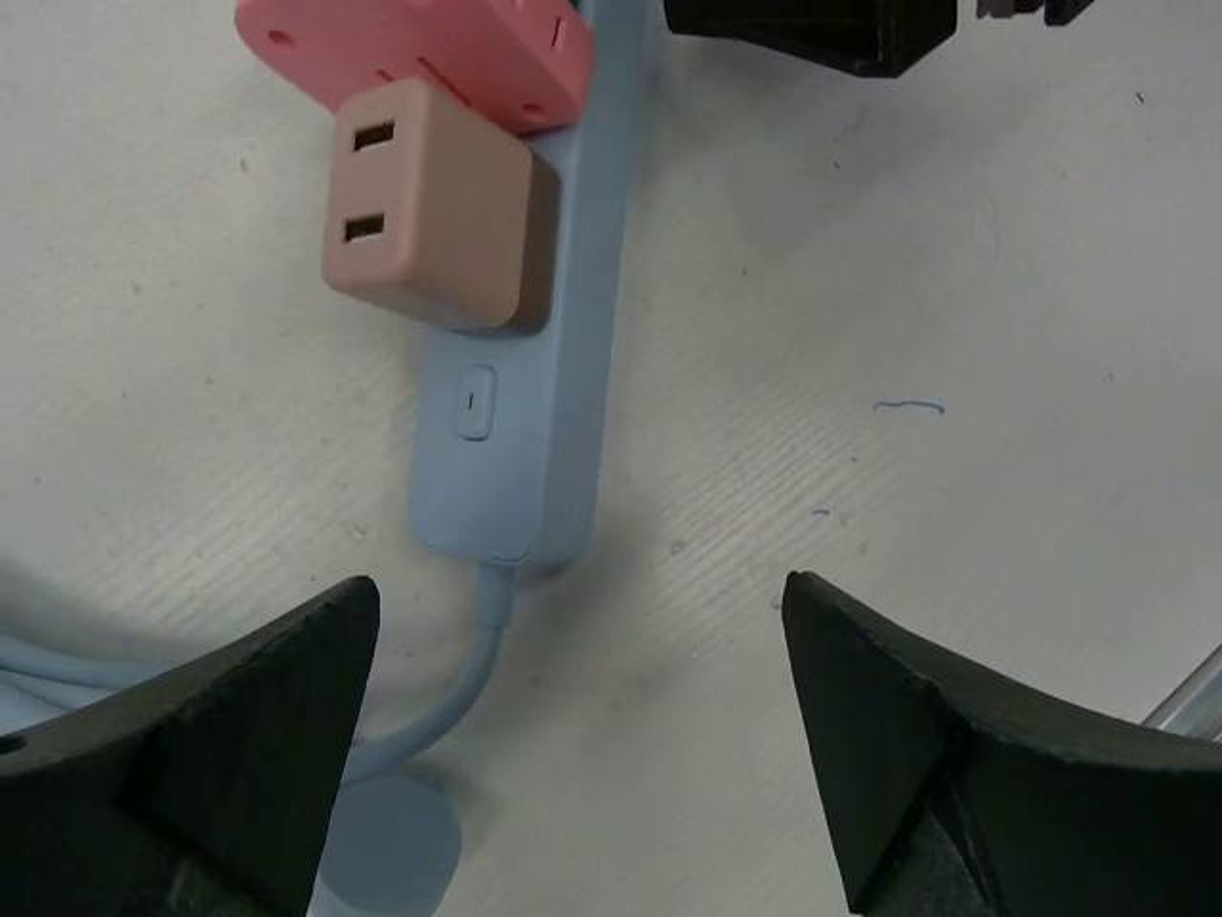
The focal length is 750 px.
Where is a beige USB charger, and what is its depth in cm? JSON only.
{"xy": [443, 205], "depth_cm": 14.3}
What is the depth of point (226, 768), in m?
0.089
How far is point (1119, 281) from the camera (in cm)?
24.6
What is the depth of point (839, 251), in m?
0.230
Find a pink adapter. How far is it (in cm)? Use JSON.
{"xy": [516, 58], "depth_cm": 14.8}
